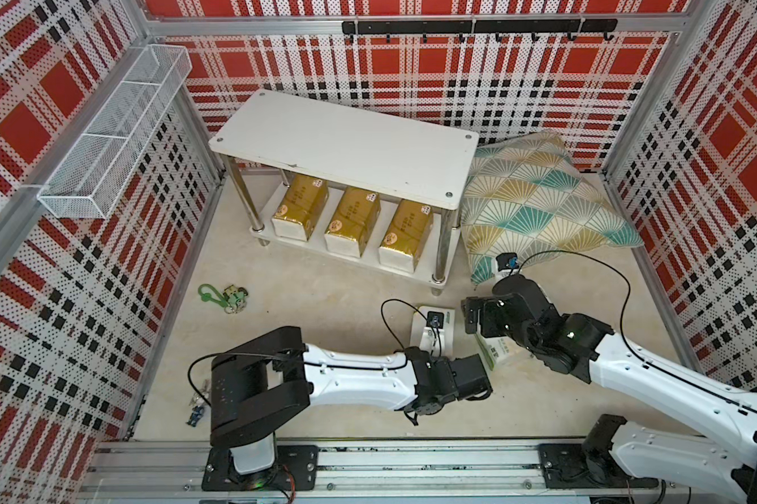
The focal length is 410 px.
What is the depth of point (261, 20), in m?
0.930
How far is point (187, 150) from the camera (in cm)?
112.9
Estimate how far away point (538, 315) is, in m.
0.609
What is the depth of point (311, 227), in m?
0.992
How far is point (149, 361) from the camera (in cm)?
92.9
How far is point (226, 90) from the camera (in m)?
1.069
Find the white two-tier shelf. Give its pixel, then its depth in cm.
(381, 192), 74.1 cm
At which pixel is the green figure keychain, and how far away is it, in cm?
(233, 299), 95.4 cm
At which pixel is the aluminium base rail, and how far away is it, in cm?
(433, 487), 74.3 cm
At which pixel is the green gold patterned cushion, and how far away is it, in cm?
(527, 196), 95.3 cm
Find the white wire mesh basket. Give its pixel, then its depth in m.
(87, 185), 0.694 m
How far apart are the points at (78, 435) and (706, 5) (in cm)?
147.3
